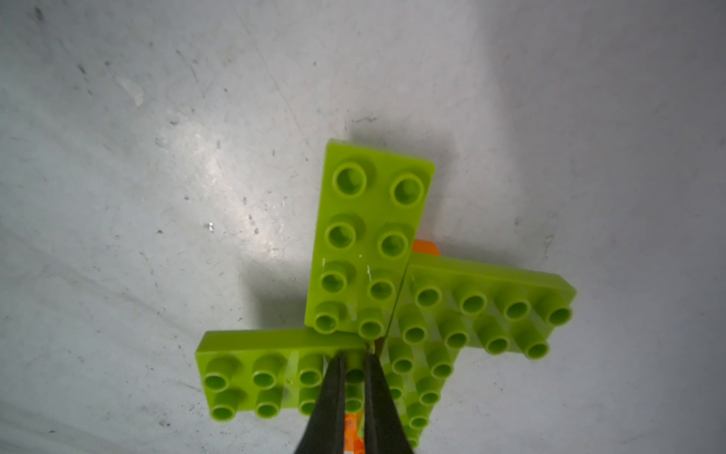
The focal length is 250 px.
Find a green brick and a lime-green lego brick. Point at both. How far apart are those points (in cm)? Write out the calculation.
Green brick: at (492, 308), depth ≈ 9.2 cm
Lime-green lego brick: at (374, 190), depth ≈ 7.3 cm
Offset across the image ≈ 5.8 cm
Depth offset = 9.2 − 7.3 = 1.9 cm
Straight-line distance = √(offset across the image² + depth offset²) = √(5.8² + 1.9²) = 6.1 cm
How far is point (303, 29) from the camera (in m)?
0.08
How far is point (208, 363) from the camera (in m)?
0.09
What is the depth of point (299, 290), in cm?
11.3
